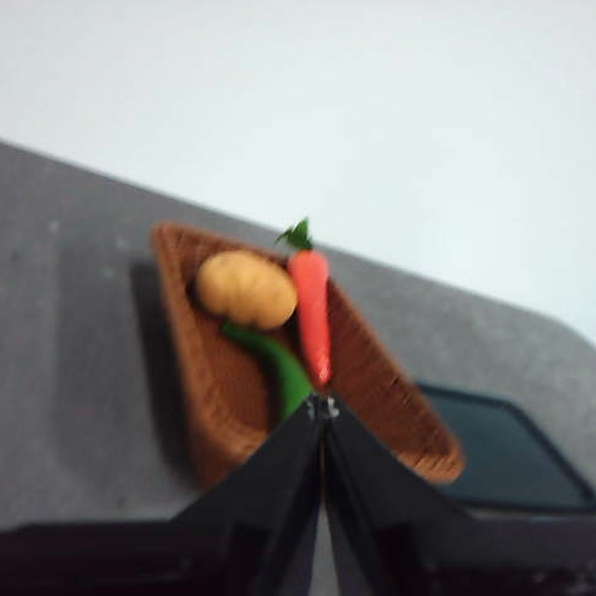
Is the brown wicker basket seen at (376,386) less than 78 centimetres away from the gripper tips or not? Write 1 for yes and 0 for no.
1
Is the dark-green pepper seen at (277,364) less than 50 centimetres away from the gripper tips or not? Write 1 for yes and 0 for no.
1
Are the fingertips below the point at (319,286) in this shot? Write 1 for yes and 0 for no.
1
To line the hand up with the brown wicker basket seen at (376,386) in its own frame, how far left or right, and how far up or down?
4.4 centimetres to the right and 15.6 centimetres down
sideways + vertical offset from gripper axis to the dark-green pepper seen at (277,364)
3.5 centimetres to the left and 13.2 centimetres down
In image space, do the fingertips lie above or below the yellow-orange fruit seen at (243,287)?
below
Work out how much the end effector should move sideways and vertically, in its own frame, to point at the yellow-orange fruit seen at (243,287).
6.7 centimetres to the left and 8.7 centimetres down
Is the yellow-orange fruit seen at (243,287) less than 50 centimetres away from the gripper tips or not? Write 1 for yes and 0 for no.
1
